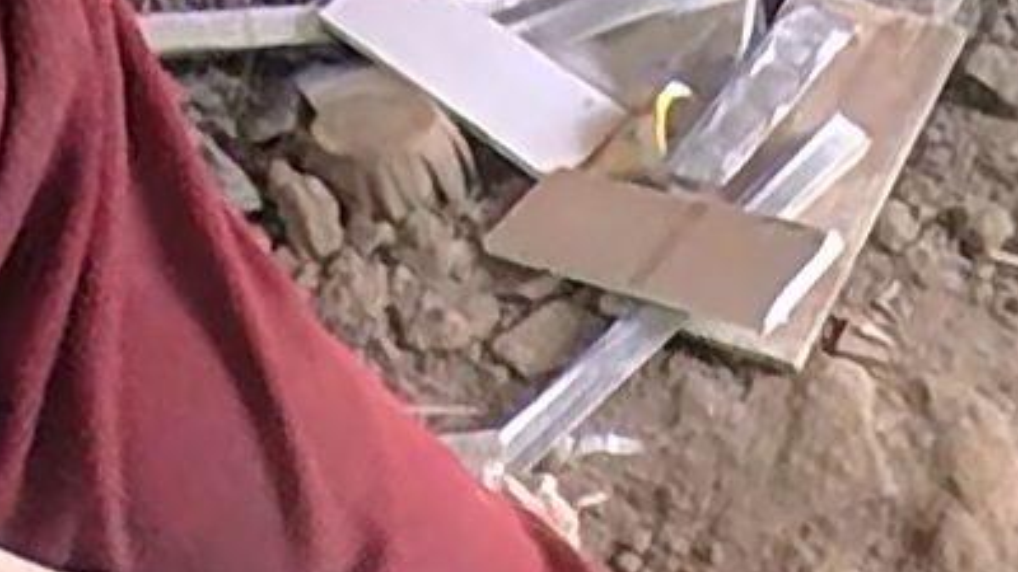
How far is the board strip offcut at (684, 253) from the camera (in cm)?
88.8
